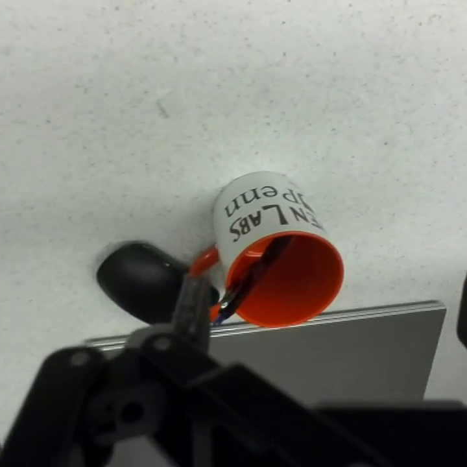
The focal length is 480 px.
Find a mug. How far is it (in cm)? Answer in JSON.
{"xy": [263, 211], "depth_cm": 33.4}
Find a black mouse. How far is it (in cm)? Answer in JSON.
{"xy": [142, 273], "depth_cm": 40.0}
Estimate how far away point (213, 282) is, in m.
0.437
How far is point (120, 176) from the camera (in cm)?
37.5
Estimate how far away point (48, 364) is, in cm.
10.7
